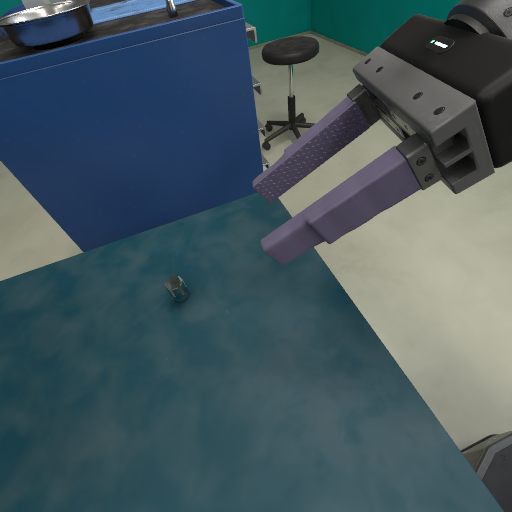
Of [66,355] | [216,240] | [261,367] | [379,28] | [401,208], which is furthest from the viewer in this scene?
[379,28]

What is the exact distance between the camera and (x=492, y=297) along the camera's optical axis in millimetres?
1107

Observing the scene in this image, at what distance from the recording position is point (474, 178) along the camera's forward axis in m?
0.148

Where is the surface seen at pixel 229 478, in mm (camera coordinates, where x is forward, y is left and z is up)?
(209, 19, -162)

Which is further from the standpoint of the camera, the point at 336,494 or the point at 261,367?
the point at 261,367

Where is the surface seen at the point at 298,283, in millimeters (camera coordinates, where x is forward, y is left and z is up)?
(309, -46, -30)

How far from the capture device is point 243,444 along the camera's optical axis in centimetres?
22.1

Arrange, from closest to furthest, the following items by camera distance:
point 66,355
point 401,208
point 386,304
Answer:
1. point 66,355
2. point 386,304
3. point 401,208

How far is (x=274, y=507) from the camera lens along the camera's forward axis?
196 millimetres

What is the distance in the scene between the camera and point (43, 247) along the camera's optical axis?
162.9 centimetres

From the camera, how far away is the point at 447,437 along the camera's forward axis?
0.208m

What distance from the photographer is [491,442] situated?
2.209ft

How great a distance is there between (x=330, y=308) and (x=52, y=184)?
0.554 meters

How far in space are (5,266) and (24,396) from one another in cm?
174.0

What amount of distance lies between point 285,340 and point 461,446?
929 mm

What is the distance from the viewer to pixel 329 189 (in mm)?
1638

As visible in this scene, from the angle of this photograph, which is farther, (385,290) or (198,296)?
(385,290)

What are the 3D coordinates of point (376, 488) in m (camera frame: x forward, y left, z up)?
(0.195, -0.082, -0.159)

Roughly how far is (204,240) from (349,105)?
22.9 centimetres

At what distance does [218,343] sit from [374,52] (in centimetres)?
26.5

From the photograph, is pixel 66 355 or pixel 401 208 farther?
pixel 401 208

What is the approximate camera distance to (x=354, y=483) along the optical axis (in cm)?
19.9

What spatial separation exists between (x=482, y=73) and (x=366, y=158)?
6.033 ft
